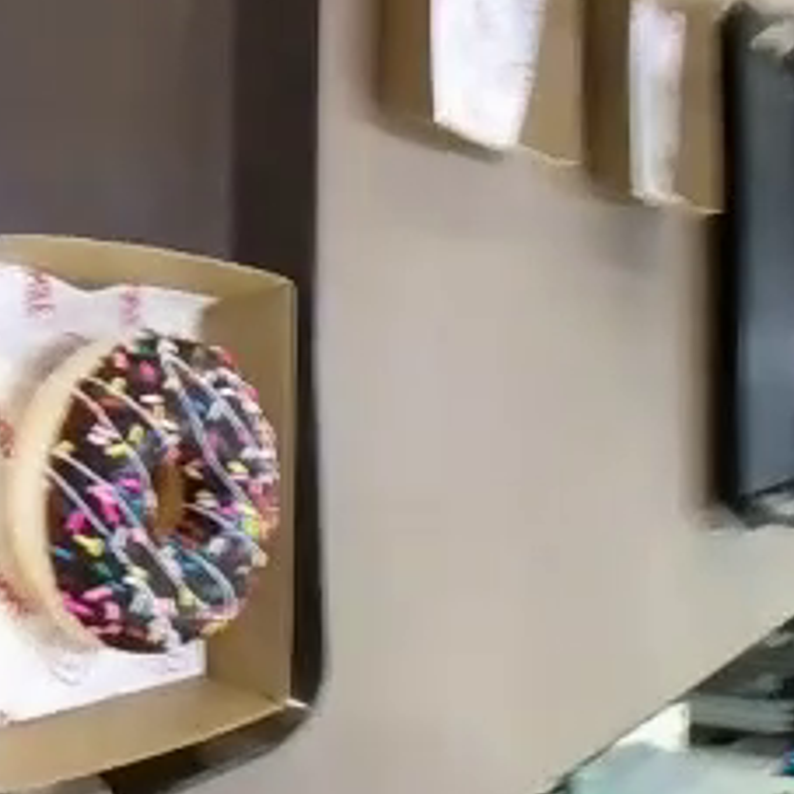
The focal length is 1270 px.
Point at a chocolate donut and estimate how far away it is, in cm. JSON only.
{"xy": [145, 508], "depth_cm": 34.9}
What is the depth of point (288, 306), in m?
0.406
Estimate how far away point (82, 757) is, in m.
0.346
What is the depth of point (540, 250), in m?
0.659
